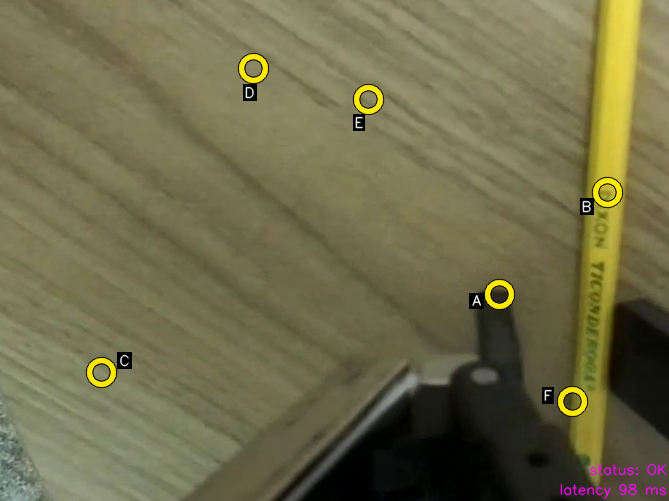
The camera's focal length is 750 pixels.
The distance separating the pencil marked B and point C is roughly thirteen centimetres.
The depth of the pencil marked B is fourteen centimetres.
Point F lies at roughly sixteen centimetres from the camera.
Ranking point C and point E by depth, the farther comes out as point C.
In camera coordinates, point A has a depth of sixteen centimetres.
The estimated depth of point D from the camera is sixteen centimetres.
